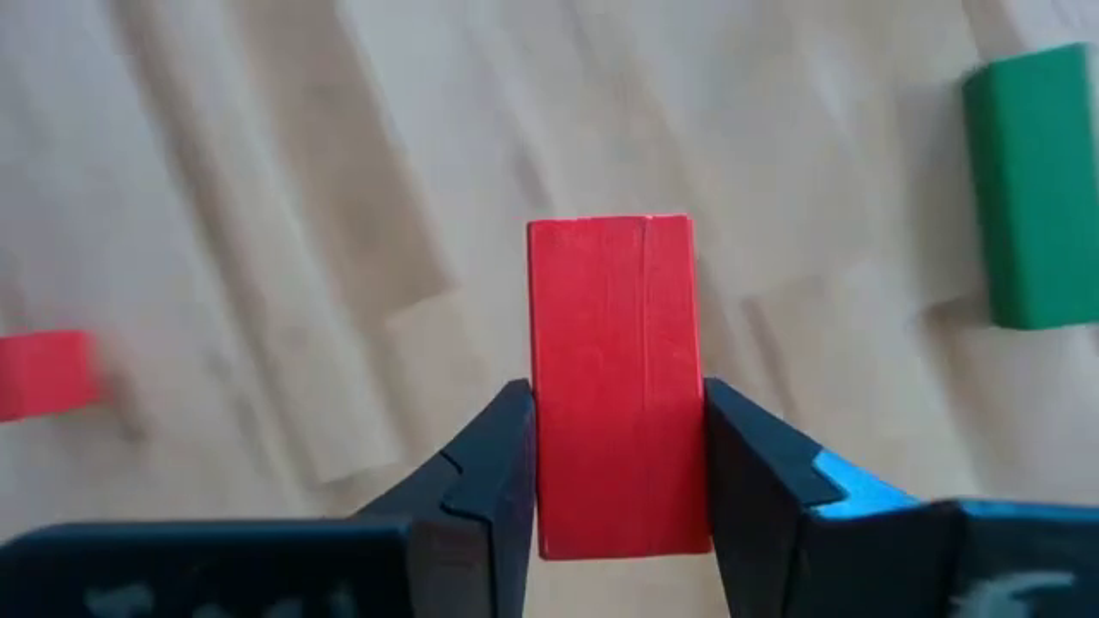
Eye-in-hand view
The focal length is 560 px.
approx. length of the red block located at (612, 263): 6 cm
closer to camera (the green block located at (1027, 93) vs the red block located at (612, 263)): The red block
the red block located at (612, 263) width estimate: 3 cm
